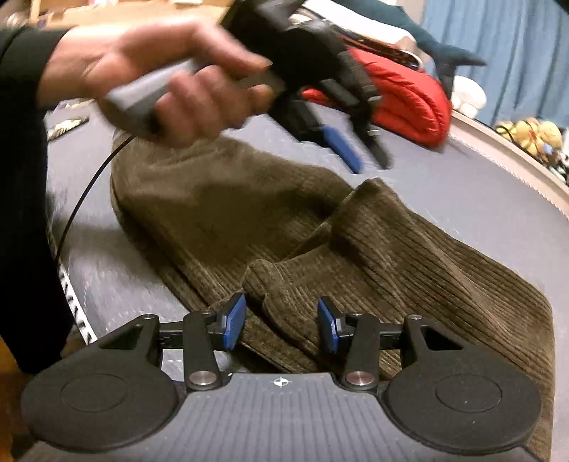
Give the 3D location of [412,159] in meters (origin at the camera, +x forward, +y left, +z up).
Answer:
(0.646, -0.351, 0.217)

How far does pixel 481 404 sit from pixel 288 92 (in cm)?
24.0

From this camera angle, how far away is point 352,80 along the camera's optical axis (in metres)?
0.158

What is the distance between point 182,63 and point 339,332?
7.67 inches

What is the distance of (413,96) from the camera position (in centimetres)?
68.6

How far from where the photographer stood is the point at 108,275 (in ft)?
0.730

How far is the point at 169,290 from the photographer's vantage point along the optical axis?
227 millimetres

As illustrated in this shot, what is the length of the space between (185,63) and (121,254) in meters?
0.198

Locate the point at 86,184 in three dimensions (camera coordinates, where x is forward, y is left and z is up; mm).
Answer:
(330, 311, 86)

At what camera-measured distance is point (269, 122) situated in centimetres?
65.2

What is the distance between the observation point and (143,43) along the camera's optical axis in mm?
135

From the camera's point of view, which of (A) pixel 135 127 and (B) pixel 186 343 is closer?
(B) pixel 186 343

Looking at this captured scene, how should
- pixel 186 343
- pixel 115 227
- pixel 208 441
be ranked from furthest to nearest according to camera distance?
pixel 115 227
pixel 186 343
pixel 208 441

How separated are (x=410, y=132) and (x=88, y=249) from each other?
0.916 meters

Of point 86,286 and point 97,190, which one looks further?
point 97,190

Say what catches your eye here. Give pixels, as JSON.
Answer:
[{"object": "pants", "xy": [373, 248]}]

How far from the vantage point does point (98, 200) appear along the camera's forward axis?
303 millimetres

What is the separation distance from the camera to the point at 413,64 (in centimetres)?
74.5
